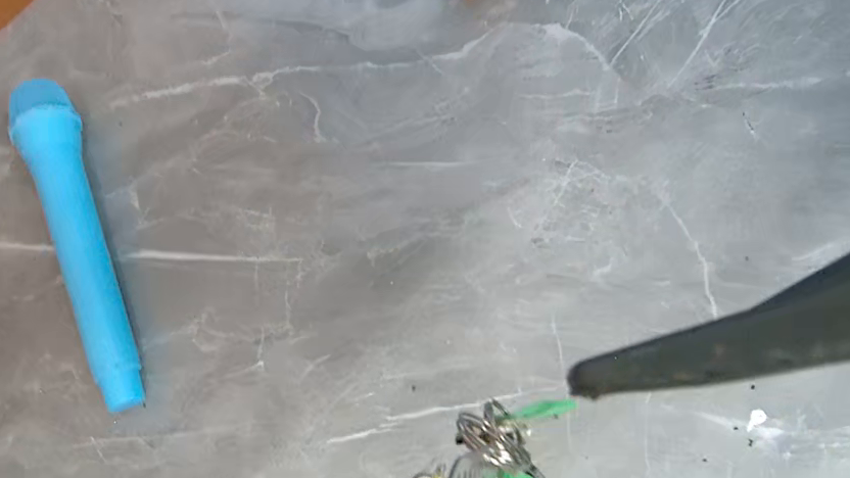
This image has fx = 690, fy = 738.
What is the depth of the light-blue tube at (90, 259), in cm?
46.7
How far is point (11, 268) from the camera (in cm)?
51.1
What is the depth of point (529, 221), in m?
0.447
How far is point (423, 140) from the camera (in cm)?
47.4
